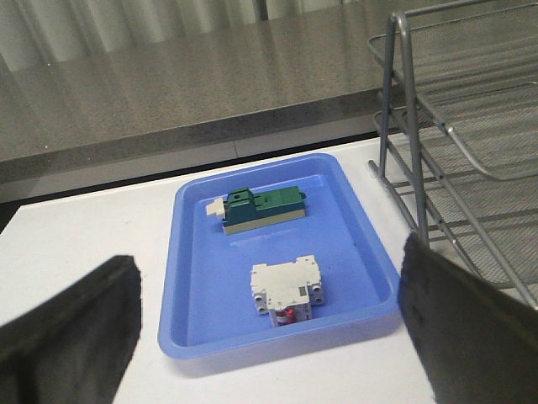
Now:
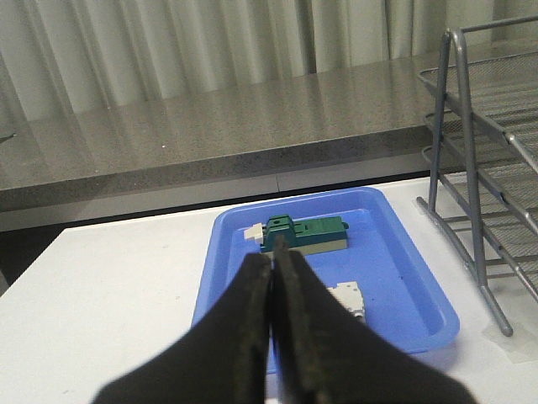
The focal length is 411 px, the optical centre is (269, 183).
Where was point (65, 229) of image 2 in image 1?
[21, 206]
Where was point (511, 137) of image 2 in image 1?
[449, 129]
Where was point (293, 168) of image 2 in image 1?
[250, 135]
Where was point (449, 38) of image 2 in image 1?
[394, 22]
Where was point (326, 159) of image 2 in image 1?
[282, 125]
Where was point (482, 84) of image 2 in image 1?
[428, 51]
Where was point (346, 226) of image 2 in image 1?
[304, 196]
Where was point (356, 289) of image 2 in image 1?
[313, 262]
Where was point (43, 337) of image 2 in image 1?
hidden
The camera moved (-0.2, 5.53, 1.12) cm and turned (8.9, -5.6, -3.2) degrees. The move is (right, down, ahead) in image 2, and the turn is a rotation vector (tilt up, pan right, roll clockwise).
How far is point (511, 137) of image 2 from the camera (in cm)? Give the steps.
In image 1: (449, 129)
Lens distortion: small
Without the rotation = (449, 129) rotated by (-8.9, 5.6, 3.2) degrees = (499, 204)
Shift in y = 204 - 137 = 67 px
Pixels from centre = 204 - 183 = 21 px
Depth = (focal length * move down - pixels from centre * move ahead) / shift = (411 * 5.53 - 21 * 1.12) / 67 = (2272.83 - 23.52) / 67 = 2249.31 / 67 = 33.6 cm
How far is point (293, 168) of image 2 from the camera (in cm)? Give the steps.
In image 1: (250, 135)
Lens distortion: small
Without the rotation = (250, 135) rotated by (-8.9, 5.6, 3.2) degrees = (291, 199)
Shift in y = 199 - 168 = 31 px
Pixels from centre = 199 - 183 = 16 px
Depth = (focal length * move down - pixels from centre * move ahead) / shift = (411 * 5.53 - 16 * 1.12) / 31 = (2272.83 - 17.92) / 31 = 2254.91 / 31 = 72.7 cm
